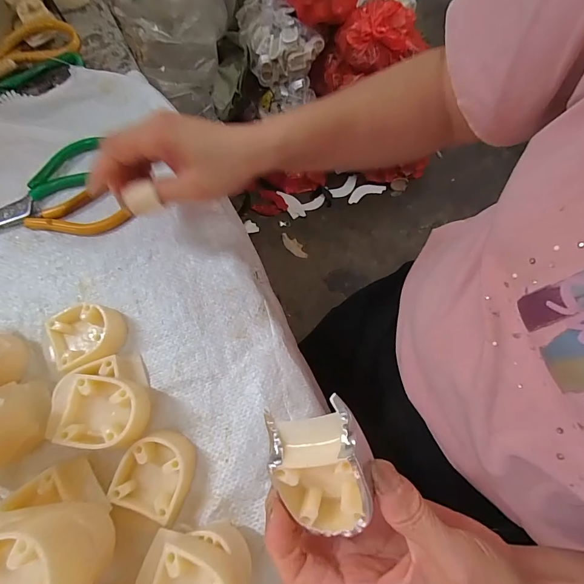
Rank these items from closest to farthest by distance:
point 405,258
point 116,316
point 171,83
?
1. point 116,316
2. point 171,83
3. point 405,258

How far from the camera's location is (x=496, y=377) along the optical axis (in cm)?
23.6

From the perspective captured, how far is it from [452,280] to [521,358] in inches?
3.04

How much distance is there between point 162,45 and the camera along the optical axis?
77.8cm

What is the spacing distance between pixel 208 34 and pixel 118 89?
607mm

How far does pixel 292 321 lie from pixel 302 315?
0.036 meters

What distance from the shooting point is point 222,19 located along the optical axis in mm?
839

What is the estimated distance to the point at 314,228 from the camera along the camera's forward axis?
3.796 ft

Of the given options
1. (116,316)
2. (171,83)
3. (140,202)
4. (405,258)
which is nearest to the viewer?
(140,202)

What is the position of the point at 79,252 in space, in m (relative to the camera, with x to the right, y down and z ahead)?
(-0.191, -0.035, 0.320)

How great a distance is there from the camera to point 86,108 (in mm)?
374

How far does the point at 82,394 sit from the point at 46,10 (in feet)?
1.461

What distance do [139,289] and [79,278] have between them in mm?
55

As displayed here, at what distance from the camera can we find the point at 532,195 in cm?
20.3

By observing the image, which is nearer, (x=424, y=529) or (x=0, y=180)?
(x=424, y=529)

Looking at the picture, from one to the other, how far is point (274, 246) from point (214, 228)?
801mm

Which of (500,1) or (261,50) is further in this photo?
(261,50)

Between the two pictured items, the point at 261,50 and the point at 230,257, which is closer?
the point at 230,257

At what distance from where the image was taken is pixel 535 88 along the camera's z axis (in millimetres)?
219

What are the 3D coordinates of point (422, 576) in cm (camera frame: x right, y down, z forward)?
(6.0, 13.0, 16.2)

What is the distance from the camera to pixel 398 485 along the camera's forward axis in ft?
0.563

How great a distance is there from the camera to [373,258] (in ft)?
3.708

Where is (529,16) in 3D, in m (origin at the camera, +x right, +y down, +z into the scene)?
(0.136, -0.159, 0.205)
